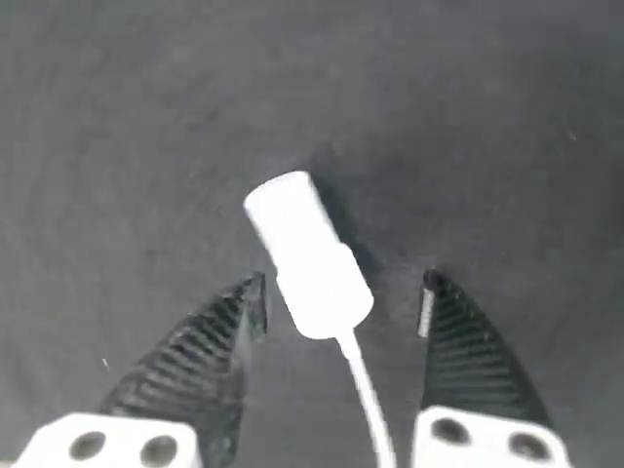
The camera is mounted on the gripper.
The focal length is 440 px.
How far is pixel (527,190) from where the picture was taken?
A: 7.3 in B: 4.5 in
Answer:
B: 4.5 in
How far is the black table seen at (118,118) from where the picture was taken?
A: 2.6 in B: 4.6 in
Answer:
B: 4.6 in
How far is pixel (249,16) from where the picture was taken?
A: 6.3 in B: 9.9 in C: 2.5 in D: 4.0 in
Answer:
D: 4.0 in
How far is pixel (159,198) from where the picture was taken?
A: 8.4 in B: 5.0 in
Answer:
B: 5.0 in
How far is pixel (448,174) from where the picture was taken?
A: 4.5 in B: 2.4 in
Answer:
A: 4.5 in
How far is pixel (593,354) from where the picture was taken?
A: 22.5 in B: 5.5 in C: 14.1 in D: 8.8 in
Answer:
B: 5.5 in
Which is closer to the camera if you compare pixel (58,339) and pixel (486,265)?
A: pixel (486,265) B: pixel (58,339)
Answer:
A: pixel (486,265)
